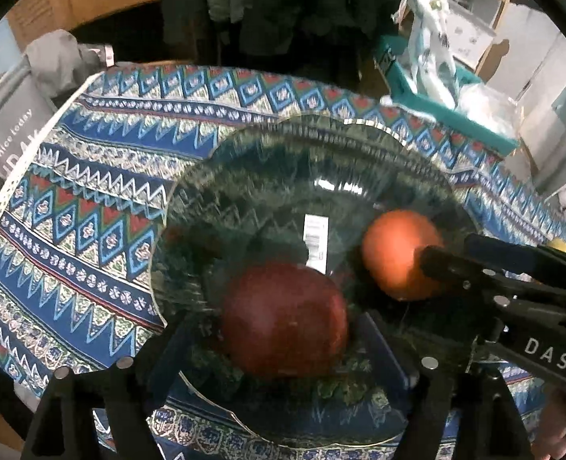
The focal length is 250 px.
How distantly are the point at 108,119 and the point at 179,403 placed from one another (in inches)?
12.47

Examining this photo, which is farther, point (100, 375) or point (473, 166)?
point (473, 166)

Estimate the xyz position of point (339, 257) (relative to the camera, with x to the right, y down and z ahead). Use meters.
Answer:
(0.046, 0.022, 0.196)

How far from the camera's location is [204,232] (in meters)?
0.181

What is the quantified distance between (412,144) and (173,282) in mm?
276

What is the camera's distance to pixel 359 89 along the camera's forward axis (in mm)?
517

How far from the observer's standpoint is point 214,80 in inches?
9.76

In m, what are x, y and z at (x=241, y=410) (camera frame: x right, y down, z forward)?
(-0.022, 0.098, 0.107)

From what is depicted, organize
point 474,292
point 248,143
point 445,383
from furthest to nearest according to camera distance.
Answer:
point 248,143 > point 474,292 > point 445,383

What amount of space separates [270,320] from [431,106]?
44.1 cm

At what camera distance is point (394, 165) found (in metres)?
0.199

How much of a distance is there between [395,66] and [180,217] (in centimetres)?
46.2

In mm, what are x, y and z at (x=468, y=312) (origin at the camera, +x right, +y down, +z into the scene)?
(142, 60, 140)

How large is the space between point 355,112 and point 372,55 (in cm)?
32.7

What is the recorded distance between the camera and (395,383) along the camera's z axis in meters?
0.065

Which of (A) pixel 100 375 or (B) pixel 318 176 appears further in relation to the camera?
(B) pixel 318 176

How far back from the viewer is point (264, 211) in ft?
0.674

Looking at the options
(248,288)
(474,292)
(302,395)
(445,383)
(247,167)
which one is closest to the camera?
(445,383)

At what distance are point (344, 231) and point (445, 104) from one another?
1.357 feet

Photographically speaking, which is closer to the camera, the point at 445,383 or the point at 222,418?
the point at 445,383

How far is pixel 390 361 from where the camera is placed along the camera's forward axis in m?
0.073

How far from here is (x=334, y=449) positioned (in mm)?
120

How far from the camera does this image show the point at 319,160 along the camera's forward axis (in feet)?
0.699
